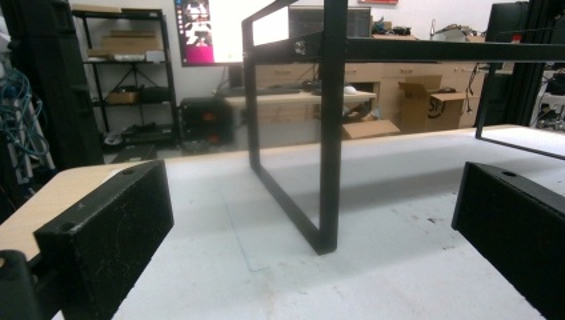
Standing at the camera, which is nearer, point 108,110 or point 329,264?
point 329,264

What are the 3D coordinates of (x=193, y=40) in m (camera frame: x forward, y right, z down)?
(1.500, -0.463, -0.624)

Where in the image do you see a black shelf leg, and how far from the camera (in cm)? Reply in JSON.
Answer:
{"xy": [329, 166], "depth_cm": 19.3}

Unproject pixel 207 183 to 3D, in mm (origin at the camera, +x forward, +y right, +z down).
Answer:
(345, -90, 27)

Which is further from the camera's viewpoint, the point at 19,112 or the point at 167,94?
the point at 167,94

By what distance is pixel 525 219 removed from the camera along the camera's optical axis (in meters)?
0.063

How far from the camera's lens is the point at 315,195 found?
311mm

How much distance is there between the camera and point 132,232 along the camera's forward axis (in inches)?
2.77

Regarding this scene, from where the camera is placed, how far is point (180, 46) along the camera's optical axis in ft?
4.879

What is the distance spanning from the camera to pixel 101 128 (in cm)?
288.8

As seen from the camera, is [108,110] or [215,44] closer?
[215,44]

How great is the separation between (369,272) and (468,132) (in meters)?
0.512

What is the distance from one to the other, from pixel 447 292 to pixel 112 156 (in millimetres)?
2894

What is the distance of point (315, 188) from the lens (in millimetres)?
327

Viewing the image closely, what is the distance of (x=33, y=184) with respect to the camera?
180.5 centimetres

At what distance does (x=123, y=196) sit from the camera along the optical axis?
0.069 metres

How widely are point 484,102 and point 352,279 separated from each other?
491 millimetres

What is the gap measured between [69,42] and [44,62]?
0.212 metres
